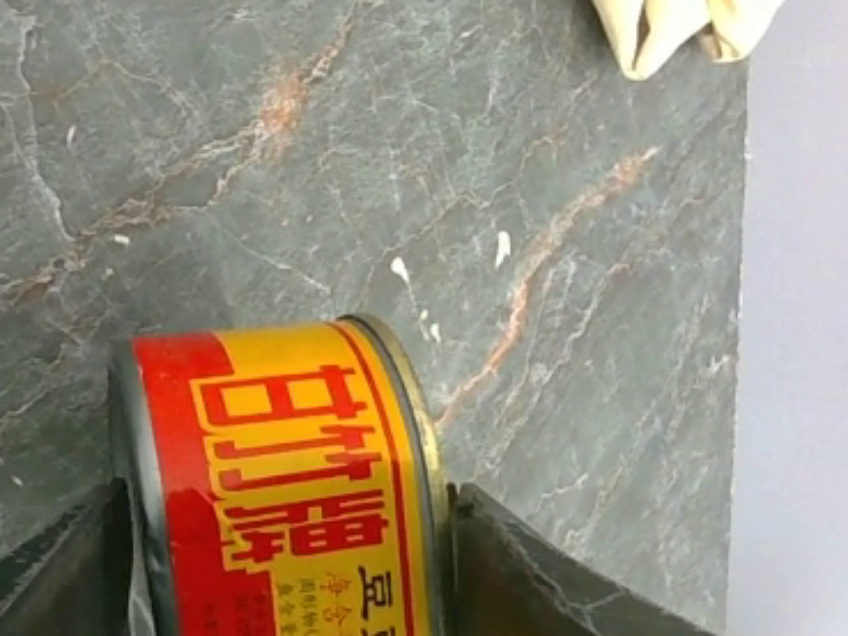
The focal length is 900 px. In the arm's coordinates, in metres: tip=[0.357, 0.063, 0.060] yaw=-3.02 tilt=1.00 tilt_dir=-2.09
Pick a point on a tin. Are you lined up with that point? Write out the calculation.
Tin: pixel (276, 451)
Spot straight below the gripper: (287, 514)
Error right in the image ≈ -0.016 m
Error up in the image ≈ 0.015 m
Image right, in the arm's axes = (cos(yaw), sin(yaw)) = (cos(-3.02), sin(-3.02)) = (-0.993, -0.121)
Image up, in the arm's axes = (-sin(yaw), cos(yaw)) = (0.121, -0.993)
Move = error right · image right + error up · image up = -0.016 · (-0.993, -0.121) + 0.015 · (0.121, -0.993) = (0.018, -0.013) m
New position = tip + move = (0.357, 0.063) + (0.018, -0.013) = (0.375, 0.050) m
Length of the move = √(0.018² + (-0.013)²) = 0.022 m
Lined up (within 0.02 m)? 0.022 ≥ 0.02, so no
